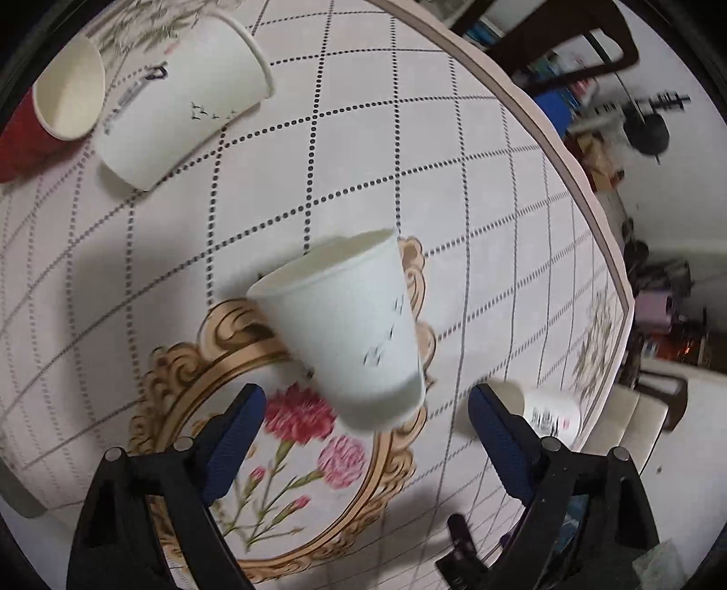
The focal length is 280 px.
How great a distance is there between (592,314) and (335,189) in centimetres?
35.8

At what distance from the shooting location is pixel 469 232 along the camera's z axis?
0.197m

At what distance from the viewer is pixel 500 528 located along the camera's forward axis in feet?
0.962

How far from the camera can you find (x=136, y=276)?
0.127m

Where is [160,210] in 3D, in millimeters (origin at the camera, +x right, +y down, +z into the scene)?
(-124, -58, 127)

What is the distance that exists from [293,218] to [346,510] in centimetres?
23.2

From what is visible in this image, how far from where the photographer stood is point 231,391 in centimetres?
15.4

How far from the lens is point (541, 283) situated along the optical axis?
23.3 centimetres

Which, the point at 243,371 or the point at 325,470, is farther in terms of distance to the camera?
the point at 325,470

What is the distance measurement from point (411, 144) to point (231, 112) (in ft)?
0.419

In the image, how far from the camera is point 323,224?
6.39 inches

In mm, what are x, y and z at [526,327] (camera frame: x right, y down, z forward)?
(153, 19, 232)

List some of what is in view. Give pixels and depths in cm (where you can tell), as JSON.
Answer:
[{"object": "patterned tablecloth", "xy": [454, 150], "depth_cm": 18.6}, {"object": "red cup", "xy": [46, 118]}, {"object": "dark wooden chair", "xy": [559, 32]}, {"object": "white cup", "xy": [350, 331]}]

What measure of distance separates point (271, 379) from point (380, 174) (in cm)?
15.0

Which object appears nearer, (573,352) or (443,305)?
(443,305)

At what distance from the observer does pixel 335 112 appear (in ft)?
0.505

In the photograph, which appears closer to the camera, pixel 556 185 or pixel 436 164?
pixel 436 164

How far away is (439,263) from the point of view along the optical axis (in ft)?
0.628
